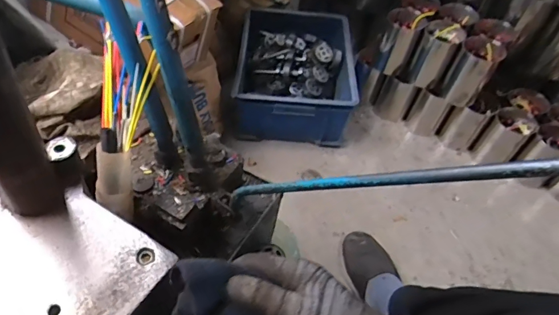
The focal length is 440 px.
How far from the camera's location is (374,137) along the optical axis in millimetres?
1256

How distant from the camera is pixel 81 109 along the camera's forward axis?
0.643m

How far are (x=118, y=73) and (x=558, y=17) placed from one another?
3.425ft

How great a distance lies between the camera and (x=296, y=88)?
48.33 inches

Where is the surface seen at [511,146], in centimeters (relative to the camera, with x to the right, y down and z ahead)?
(55.1, -1.7, 118.7)

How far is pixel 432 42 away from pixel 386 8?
0.257 meters

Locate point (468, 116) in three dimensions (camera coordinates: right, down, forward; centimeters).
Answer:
(44.5, -9.0, 117.3)

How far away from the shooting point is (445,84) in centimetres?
115.9

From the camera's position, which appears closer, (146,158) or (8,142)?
(8,142)

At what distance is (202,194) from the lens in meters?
0.605

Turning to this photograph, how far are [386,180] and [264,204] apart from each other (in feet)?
1.111

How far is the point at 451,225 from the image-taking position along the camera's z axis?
1057mm

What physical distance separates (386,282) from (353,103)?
0.427 metres

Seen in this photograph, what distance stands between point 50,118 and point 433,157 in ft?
3.041

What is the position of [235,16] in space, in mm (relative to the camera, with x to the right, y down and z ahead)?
(-136, -402, 1317)

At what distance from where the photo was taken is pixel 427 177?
0.382 metres

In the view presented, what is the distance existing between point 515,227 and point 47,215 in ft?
3.299

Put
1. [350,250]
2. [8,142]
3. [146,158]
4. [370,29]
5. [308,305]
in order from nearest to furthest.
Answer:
[308,305] → [8,142] → [146,158] → [350,250] → [370,29]

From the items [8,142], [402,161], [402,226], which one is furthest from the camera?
[402,161]

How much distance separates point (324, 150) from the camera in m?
1.168

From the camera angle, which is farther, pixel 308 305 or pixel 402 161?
pixel 402 161

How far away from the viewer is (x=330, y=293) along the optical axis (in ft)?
1.138

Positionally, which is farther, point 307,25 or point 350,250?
point 307,25
